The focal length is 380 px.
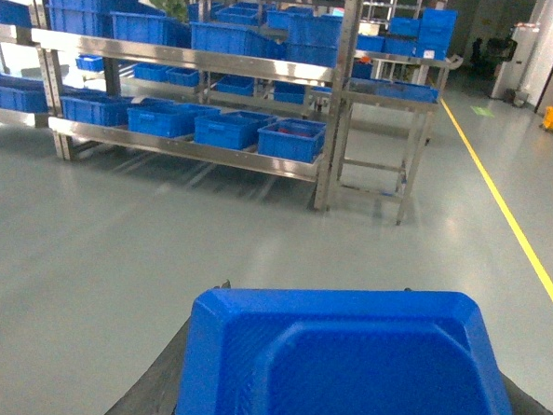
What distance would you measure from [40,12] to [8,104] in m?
0.68

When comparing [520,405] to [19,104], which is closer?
[520,405]

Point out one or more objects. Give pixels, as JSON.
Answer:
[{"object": "bottom shelf", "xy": [185, 149]}, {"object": "bins", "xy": [228, 130]}]

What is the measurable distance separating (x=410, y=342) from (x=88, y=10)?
271.1cm

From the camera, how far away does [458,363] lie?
5.9 cm

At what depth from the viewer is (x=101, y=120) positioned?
2492mm

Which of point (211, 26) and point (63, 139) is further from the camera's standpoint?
point (63, 139)

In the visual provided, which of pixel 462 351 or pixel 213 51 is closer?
pixel 462 351

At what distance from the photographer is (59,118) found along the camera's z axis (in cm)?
257.5

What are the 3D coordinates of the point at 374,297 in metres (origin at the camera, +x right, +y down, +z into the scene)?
(0.017, 0.016, 0.066)

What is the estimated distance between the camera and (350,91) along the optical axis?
7.106ft

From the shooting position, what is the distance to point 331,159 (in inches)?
98.52

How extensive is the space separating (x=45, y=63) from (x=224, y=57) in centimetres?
131.3

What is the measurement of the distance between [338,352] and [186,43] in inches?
103.19

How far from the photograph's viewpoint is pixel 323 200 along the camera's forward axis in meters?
2.45

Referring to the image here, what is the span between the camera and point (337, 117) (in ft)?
7.54

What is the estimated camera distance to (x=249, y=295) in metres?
0.07

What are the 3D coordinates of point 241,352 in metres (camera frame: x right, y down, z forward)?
(-0.006, 0.025, 0.065)
